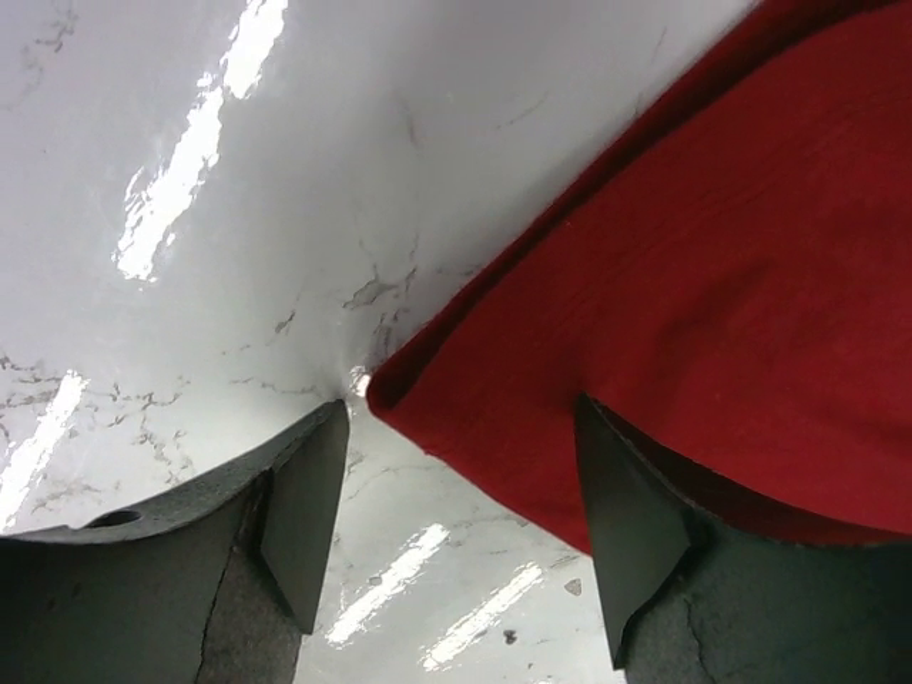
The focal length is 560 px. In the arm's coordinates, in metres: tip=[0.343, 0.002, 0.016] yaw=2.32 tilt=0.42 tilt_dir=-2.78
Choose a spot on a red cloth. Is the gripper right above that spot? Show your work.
Red cloth: at (714, 285)
Spot straight below the gripper: (457, 412)
Offset right in the image: about 0.067 m
Offset up in the image: about 0.033 m
Image right, in the arm's axes = (cos(yaw), sin(yaw)) = (cos(2.32), sin(2.32)) = (-0.681, 0.732)
Image up, in the arm's axes = (-sin(yaw), cos(yaw)) = (-0.732, -0.681)
Move = offset right * image right + offset up * image up = 0.067 * (-0.681, 0.732) + 0.033 * (-0.732, -0.681) = (-0.070, 0.027) m
Target = tip + move = (0.343, 0.002) + (-0.070, 0.027) = (0.273, 0.029) m
Length of the move = sqrt((-0.070)^2 + 0.027^2) = 0.075 m
Lined up (within 0.02 m)? 0.075 >= 0.02, so no
